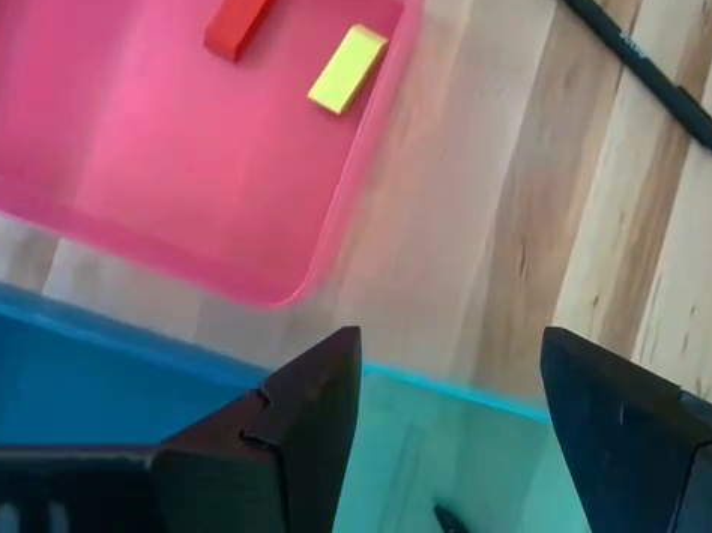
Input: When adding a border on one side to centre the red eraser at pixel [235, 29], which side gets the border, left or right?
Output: Left
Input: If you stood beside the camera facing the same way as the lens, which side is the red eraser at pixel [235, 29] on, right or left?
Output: Left
